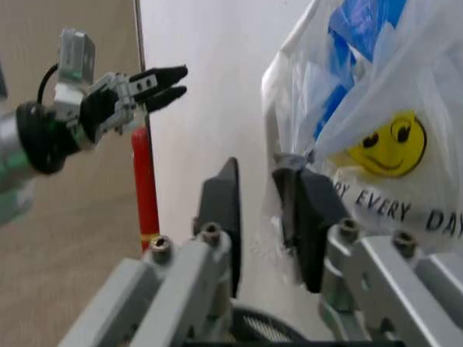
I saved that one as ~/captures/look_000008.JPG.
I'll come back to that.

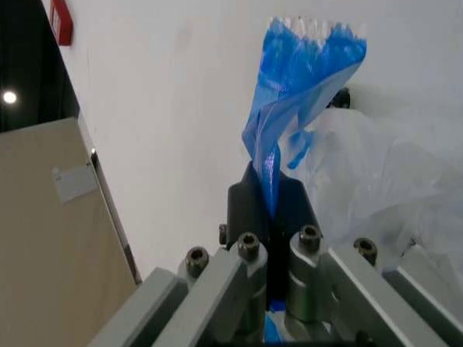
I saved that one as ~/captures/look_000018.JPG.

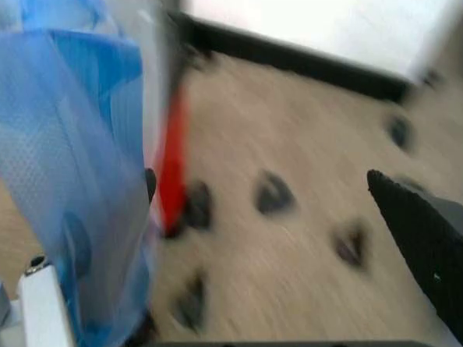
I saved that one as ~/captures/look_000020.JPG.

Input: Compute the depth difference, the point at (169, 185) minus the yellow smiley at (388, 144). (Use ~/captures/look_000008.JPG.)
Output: The gap is 59.0 centimeters.
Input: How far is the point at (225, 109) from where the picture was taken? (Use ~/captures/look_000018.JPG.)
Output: 48.3 centimeters or so.
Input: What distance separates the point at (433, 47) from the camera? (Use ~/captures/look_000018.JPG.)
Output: It's about 26.8 centimeters away.
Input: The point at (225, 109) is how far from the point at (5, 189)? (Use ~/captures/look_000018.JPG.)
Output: About 209.2 centimeters apart.
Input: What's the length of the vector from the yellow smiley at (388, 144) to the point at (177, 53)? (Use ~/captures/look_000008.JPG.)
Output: Looks like 61.4 centimeters.
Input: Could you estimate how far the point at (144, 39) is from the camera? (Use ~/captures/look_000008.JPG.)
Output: Its depth is about 91.5 centimeters.
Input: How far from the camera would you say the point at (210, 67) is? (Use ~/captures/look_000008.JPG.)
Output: The point at (210, 67) sits about 62.2 centimeters away.
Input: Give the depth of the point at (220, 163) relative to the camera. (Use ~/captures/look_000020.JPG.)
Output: The depth is 42.7 centimeters.
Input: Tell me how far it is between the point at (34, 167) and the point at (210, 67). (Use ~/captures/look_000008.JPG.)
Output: That's roughly 42.1 centimeters.
